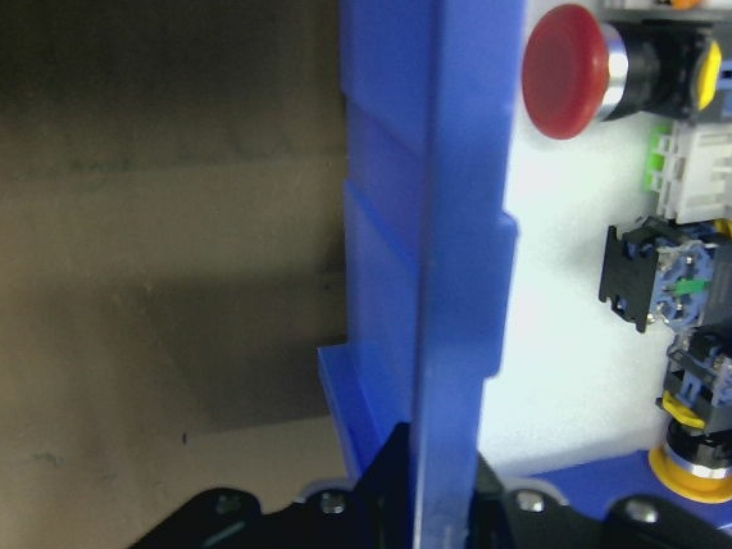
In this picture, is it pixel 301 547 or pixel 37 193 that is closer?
pixel 301 547

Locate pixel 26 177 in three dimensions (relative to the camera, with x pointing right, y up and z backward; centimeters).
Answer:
(-12.2, 3.5, -21.3)

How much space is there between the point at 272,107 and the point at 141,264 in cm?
8.1

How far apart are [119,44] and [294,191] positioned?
3.14 inches

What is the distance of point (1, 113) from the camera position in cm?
20.4

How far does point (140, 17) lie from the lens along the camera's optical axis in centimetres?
20.2

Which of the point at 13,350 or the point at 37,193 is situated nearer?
the point at 37,193

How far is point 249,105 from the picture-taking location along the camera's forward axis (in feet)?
0.722

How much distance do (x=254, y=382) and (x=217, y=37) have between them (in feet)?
0.475

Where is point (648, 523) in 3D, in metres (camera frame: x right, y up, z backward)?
(0.049, -0.044, -0.104)

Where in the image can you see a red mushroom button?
(568, 71)

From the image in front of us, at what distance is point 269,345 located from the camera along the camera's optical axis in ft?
0.857

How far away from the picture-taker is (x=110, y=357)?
24.7cm

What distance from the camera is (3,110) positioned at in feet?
0.667

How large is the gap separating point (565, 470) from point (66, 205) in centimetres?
26.6

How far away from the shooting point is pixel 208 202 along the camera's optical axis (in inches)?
9.07

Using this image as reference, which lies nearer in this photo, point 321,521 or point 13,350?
point 321,521

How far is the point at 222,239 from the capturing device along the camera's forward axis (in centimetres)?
23.7
